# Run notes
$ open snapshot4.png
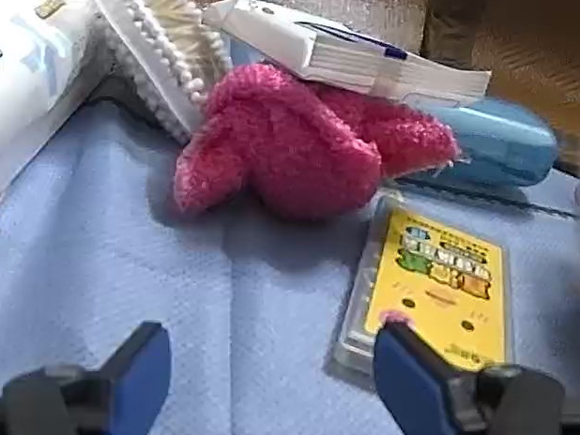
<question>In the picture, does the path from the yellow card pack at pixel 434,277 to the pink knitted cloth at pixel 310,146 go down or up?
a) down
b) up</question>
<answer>b) up</answer>
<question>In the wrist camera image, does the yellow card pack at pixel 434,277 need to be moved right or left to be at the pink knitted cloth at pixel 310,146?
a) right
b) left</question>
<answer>b) left</answer>
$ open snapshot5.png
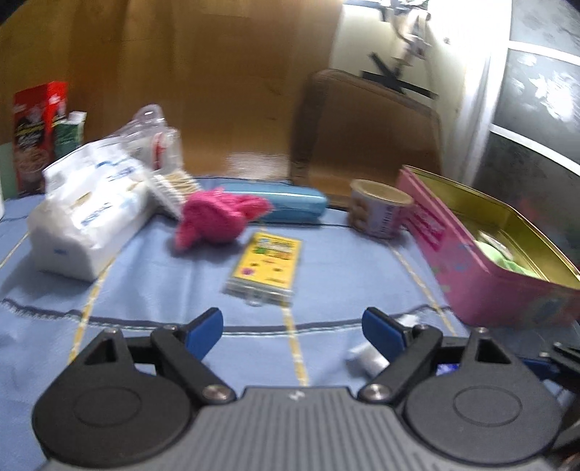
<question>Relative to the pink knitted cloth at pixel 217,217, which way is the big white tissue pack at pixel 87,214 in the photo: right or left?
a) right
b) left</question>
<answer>b) left</answer>
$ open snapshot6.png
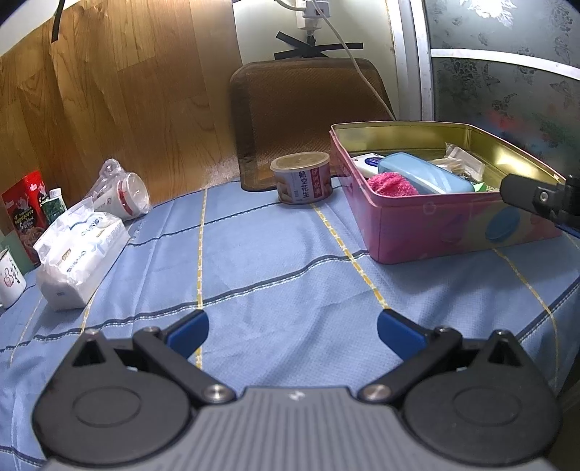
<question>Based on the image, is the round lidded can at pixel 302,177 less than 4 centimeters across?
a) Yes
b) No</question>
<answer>b) No</answer>
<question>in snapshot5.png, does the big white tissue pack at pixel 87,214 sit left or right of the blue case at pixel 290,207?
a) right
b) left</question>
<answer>b) left</answer>
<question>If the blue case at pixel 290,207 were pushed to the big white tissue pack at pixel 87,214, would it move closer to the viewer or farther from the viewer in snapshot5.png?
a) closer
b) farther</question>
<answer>a) closer</answer>
